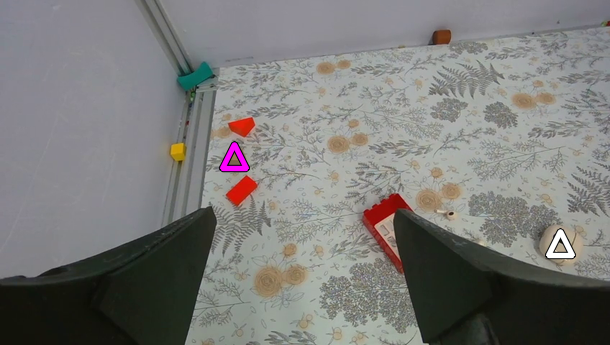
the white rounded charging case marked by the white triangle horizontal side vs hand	right
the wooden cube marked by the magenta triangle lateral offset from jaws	left: 12.9 cm
